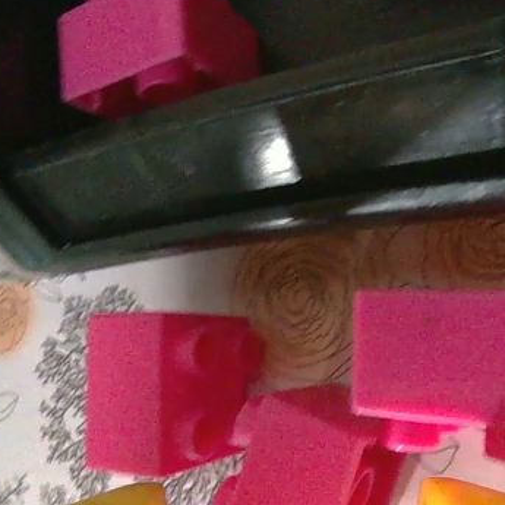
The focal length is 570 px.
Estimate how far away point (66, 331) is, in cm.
16.3
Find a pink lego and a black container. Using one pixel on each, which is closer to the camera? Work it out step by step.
Pink lego: at (151, 41), depth ~ 10.9 cm
Black container: at (439, 78), depth ~ 7.2 cm
Depths: 7.2 < 10.9
Answer: black container
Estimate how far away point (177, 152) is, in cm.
9.1
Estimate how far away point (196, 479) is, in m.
0.139
